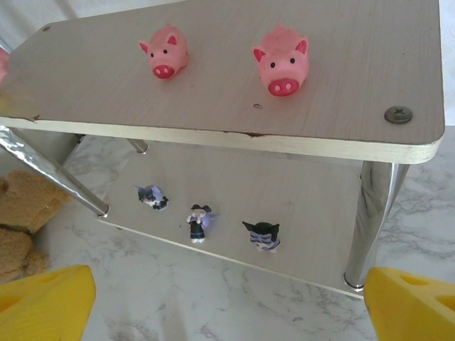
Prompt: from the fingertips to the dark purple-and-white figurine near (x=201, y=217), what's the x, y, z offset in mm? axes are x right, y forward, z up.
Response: (-41, 348, -34)

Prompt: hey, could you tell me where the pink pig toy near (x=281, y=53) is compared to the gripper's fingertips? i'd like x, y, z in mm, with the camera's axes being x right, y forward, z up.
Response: (31, 66, 104)

